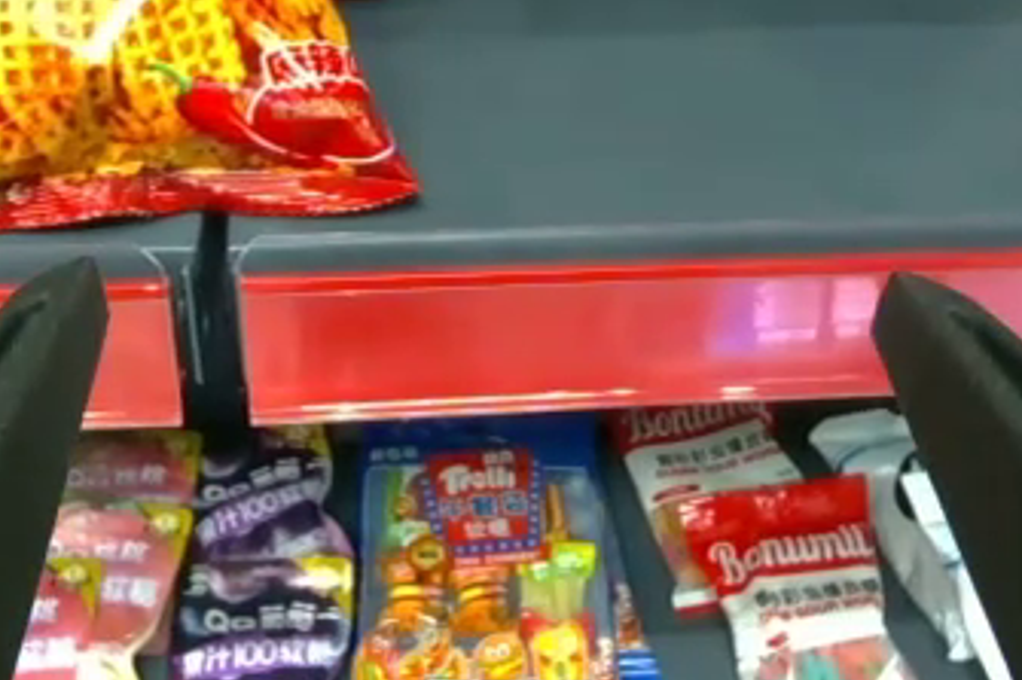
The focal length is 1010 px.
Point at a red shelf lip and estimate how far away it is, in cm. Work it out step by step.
Location: (501, 340)
Edge pixels: (819, 257), (825, 398)
Apparent size = sqrt((825 - 819)**2 + (398 - 257)**2) = 141 px
Actual size ~ 3.8 cm
Depth = focal length * actual size / apparent size = 1010 * 3.8 / 141 = 27.2 cm
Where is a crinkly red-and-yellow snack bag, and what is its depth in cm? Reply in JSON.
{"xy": [123, 80], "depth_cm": 23.9}
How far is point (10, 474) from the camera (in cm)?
9.7
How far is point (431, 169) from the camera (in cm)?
28.7
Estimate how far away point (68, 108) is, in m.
0.242
